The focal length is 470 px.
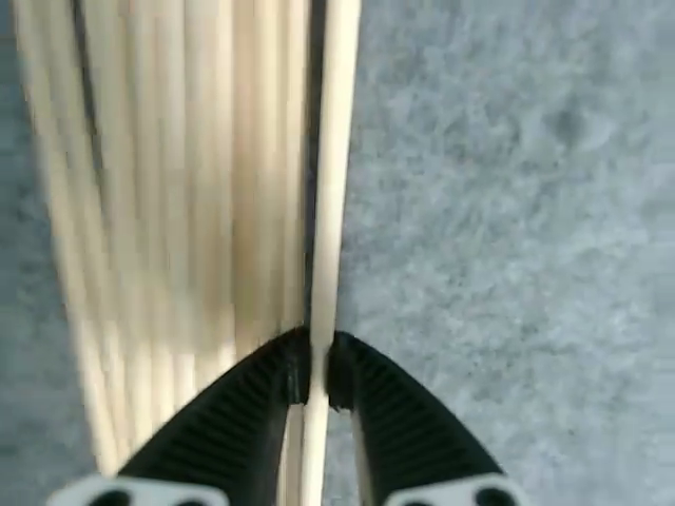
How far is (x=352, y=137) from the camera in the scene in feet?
0.356

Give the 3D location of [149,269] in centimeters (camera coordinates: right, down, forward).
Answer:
(-4.9, 0.4, 11.7)

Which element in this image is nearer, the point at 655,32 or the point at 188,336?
the point at 655,32

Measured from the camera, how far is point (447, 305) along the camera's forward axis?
12.2 centimetres

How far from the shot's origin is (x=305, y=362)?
0.116 metres

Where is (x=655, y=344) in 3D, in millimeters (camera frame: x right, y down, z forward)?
(79, 24, 124)

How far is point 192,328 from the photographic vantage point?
12.0cm

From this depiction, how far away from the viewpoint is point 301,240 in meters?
0.113

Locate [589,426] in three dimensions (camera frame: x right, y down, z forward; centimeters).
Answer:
(6.6, 4.8, 13.2)

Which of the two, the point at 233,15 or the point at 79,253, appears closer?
the point at 233,15

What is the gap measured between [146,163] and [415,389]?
77 millimetres

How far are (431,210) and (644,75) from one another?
0.175 feet

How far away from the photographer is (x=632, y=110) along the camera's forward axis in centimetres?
10.5

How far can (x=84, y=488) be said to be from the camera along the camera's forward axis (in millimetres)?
69

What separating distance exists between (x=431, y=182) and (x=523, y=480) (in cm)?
9.2

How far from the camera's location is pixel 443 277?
12.0 centimetres

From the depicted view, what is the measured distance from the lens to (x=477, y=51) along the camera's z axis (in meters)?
0.102

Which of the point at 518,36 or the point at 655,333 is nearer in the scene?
the point at 518,36

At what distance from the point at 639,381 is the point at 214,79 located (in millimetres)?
130

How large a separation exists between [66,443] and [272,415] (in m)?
0.084

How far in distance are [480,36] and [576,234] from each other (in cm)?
5.1
